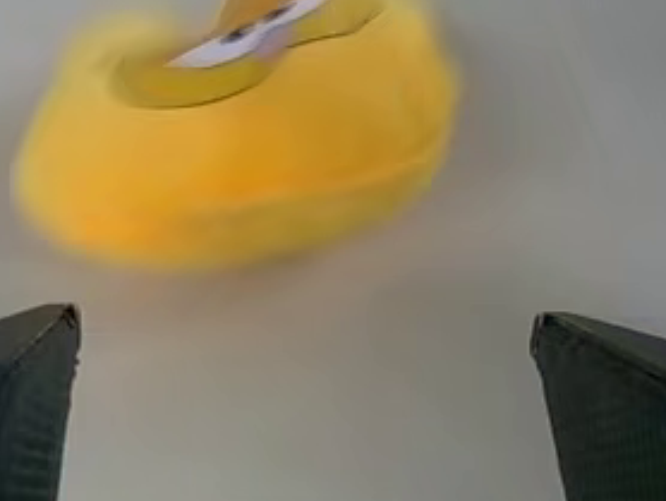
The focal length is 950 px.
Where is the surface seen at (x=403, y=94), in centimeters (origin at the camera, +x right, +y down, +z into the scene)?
(1.5, -3.4, 21.4)

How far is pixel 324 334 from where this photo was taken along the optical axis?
20.5 centimetres

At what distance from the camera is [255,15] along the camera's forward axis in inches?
9.50

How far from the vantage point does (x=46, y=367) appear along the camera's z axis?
0.08 m

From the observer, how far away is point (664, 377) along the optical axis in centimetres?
8.0

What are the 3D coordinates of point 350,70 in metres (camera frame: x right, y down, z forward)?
(0.003, -0.039, 0.211)

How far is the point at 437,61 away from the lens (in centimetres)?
22.7

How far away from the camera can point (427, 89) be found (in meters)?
0.22

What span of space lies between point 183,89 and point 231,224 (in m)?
0.03

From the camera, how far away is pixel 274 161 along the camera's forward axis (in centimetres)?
20.3

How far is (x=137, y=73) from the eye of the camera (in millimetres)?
208

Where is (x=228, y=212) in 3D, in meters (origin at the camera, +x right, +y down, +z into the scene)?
(-0.023, -0.008, 0.202)

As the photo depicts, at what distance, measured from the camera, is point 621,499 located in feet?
0.28
